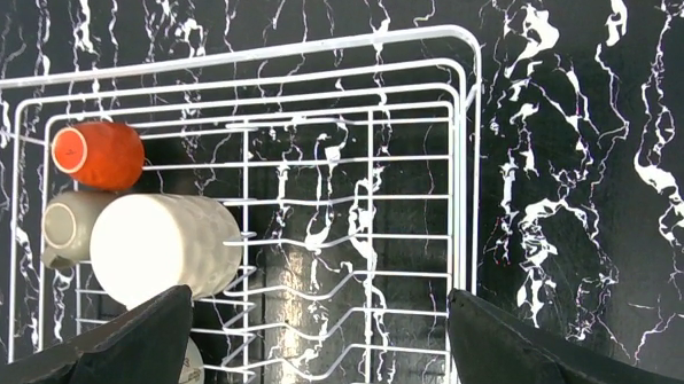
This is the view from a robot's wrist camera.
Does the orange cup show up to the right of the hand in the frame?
no
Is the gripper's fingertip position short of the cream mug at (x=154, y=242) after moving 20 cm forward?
no
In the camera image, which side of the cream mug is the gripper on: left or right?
right
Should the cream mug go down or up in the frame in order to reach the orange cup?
up
